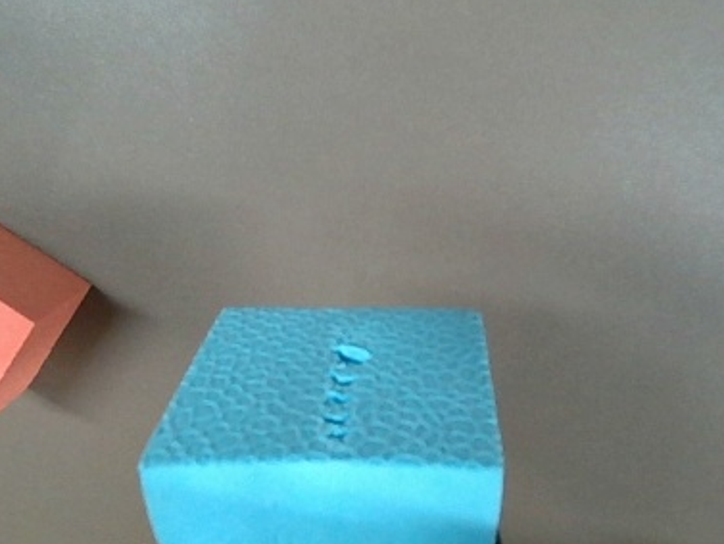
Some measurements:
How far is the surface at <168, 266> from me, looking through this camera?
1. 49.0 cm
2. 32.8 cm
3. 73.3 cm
2.
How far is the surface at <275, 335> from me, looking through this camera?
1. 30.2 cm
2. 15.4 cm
2.
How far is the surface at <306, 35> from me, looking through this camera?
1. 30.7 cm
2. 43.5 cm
1.
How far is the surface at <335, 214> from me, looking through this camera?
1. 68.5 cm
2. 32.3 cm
2.
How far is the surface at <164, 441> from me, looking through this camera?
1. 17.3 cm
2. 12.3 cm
2.
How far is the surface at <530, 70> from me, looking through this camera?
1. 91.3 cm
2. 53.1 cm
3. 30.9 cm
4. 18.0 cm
3.
